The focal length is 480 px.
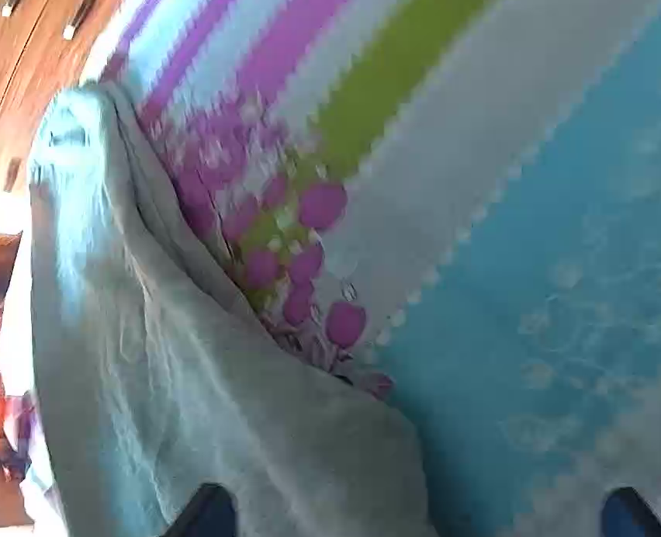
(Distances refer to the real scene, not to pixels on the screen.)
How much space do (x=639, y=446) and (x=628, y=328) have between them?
34mm

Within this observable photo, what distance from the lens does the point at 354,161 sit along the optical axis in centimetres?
19.9

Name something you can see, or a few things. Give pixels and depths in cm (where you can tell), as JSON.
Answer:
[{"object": "bedspread", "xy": [655, 168], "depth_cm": 11.6}, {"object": "pants", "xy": [236, 432]}]

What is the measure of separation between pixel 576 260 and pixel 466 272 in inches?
1.49

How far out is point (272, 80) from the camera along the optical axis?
254mm

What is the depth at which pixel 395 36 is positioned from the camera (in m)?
0.198

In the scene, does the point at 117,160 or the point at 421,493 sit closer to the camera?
the point at 421,493

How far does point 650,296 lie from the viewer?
0.366 feet

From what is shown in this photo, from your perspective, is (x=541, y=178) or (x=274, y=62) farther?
(x=274, y=62)

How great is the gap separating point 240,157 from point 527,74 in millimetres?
159

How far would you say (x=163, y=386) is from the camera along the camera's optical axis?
26.4 cm

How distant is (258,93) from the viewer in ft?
0.853

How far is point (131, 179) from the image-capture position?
337 millimetres

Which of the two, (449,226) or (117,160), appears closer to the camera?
(449,226)

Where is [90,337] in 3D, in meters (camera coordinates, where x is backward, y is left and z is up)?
(-0.348, 0.194, -0.045)

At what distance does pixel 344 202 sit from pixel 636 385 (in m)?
0.132

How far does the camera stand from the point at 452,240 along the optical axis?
0.161 meters

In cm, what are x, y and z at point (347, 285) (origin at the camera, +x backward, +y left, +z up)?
(-18.9, -0.7, -0.7)
